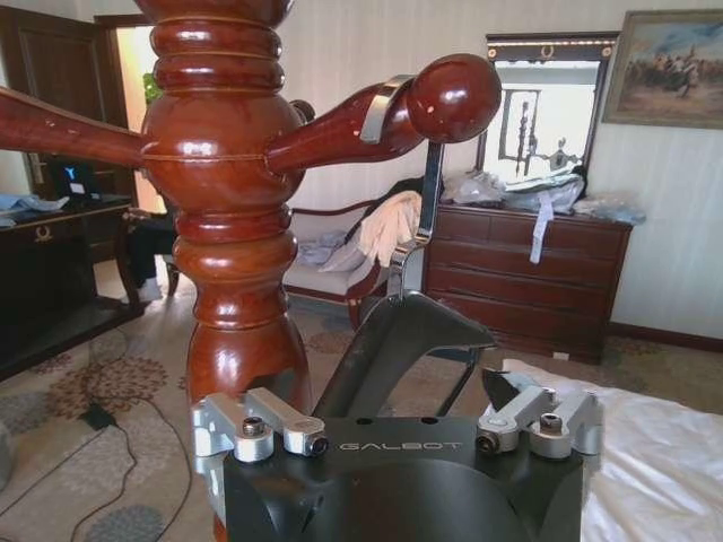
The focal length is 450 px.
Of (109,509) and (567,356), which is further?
(567,356)

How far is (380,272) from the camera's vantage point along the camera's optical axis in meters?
2.772

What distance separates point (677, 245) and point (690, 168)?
0.485 metres

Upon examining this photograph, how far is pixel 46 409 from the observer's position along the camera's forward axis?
84.04 inches

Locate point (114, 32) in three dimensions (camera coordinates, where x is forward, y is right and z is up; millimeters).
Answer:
(3910, -2217, 2177)

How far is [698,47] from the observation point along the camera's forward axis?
251.4 cm

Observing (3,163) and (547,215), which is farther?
(3,163)

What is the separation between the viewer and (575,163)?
286.4 centimetres

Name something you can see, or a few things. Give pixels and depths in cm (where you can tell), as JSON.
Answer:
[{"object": "coat stand", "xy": [225, 247], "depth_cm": 24.8}, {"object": "clothes hanger", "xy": [390, 339]}]

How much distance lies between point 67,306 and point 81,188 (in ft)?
2.435

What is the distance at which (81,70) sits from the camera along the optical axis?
148.06 inches

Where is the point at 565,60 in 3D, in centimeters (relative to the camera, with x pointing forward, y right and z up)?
(270.5, 123.3, 132.9)

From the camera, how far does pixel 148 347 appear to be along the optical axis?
8.961ft

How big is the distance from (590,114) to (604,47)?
37.4 cm

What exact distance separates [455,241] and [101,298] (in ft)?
8.375

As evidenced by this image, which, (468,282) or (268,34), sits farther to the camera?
(468,282)

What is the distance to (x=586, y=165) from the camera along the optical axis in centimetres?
285.5

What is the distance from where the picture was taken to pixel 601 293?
8.639 feet
